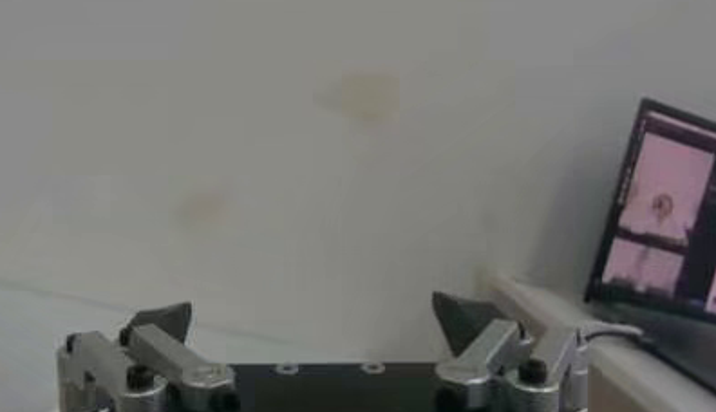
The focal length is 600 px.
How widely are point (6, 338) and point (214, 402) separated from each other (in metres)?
0.509

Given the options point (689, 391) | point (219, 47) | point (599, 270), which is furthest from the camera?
point (599, 270)

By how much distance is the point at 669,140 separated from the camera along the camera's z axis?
770mm

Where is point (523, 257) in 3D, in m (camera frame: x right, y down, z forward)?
(0.218, 0.068, 0.834)

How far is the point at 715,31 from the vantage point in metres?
0.836

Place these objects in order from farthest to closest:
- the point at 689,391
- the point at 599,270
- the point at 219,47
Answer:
the point at 599,270
the point at 219,47
the point at 689,391

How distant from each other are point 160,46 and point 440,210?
1.324 feet

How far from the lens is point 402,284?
0.796m

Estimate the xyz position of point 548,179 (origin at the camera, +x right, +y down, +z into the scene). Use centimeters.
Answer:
(24.9, -3.6, 82.0)

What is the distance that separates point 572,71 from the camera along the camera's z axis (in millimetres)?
795

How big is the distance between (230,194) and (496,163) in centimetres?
34.5

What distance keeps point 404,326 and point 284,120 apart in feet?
1.039

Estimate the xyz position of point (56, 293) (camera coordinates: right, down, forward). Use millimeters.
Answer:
(-354, 104, 669)

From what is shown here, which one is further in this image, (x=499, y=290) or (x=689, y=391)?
(x=499, y=290)

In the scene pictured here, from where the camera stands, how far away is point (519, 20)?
76.2cm

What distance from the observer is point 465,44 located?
29.53 inches

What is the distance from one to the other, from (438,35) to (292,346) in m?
0.430

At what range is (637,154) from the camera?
75.5 centimetres

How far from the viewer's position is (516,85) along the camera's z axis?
2.557ft

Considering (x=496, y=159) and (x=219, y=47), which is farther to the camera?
(x=496, y=159)

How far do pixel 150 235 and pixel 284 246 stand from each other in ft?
0.538

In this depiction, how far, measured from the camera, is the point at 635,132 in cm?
75.3

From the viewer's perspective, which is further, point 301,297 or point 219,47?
point 301,297
